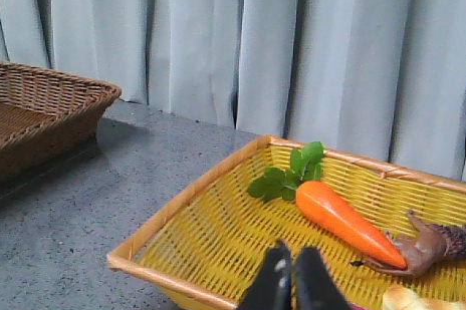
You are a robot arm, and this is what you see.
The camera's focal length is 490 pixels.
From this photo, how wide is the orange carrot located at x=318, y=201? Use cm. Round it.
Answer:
Roughly 3 centimeters.
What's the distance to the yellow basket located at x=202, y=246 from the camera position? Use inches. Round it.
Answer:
About 18 inches.
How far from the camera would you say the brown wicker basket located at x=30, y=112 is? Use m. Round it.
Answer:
Roughly 0.71 meters from the viewpoint.
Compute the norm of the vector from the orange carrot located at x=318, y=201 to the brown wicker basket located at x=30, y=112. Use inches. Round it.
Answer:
Approximately 18 inches.
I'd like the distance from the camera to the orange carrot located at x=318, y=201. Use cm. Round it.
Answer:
Approximately 52 centimeters.
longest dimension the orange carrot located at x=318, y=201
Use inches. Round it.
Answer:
It measures roughly 6 inches.
